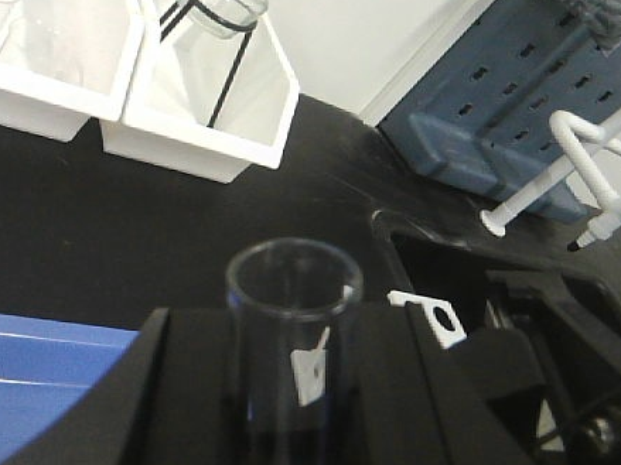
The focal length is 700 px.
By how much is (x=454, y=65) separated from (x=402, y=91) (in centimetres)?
7.5

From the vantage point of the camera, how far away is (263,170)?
72.0 cm

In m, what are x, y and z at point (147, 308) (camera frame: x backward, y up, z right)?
(-0.506, -0.055, -0.117)

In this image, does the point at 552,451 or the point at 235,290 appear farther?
the point at 552,451

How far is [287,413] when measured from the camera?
0.096 meters

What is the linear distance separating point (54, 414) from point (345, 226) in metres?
0.400

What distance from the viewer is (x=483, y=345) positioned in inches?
9.57

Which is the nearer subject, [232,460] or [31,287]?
[232,460]

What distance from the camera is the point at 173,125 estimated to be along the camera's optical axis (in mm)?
552

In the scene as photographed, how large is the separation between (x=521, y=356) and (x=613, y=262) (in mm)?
1073

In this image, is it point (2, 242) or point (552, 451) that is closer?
point (552, 451)

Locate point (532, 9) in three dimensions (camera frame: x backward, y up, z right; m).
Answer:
(-0.852, 0.274, 0.272)

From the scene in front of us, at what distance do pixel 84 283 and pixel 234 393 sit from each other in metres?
0.415

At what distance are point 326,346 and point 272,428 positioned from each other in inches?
0.51

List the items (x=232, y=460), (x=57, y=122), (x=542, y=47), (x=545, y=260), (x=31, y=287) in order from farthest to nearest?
(x=545, y=260) > (x=542, y=47) > (x=57, y=122) > (x=31, y=287) > (x=232, y=460)

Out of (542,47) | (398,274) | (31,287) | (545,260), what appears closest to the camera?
(31,287)

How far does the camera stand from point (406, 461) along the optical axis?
0.261 ft

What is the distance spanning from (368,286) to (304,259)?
24.35 inches

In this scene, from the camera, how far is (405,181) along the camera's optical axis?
0.912 metres

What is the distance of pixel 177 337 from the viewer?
4.10 inches

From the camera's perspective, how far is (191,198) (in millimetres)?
615

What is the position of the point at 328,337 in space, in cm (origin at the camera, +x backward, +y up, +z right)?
(-9.8, -1.4, 0.2)

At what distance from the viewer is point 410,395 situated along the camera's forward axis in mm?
91
